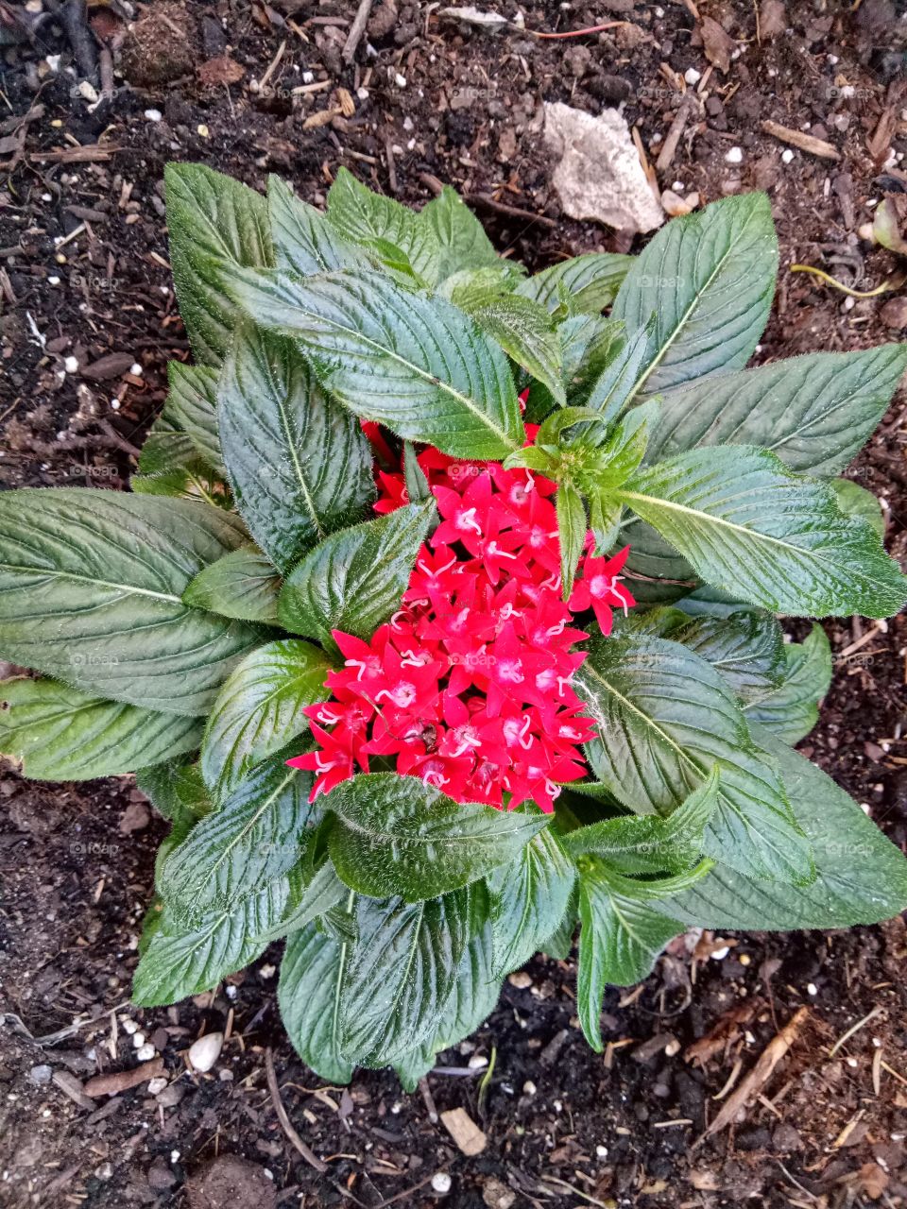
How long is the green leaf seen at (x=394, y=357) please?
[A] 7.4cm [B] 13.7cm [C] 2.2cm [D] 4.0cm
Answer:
A
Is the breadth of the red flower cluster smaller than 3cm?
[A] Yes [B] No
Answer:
B
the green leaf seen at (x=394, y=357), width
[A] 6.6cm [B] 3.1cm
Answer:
B
